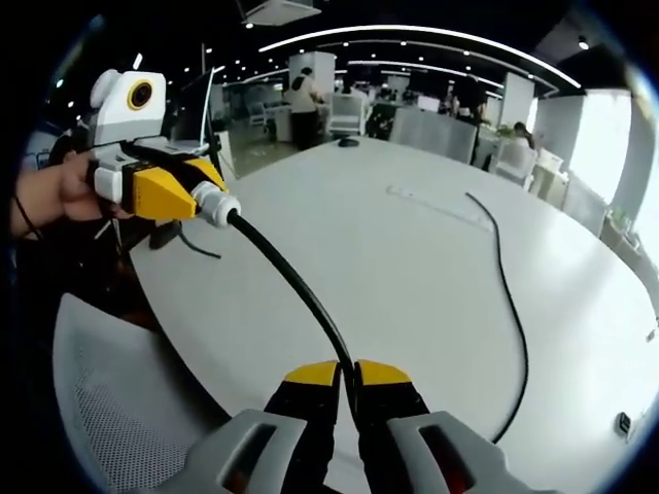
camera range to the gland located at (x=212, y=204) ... 10 centimeters.
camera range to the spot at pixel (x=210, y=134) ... 55 centimeters.
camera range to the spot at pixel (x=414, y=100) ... 265 centimeters.
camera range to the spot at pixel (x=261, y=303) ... 29 centimeters.
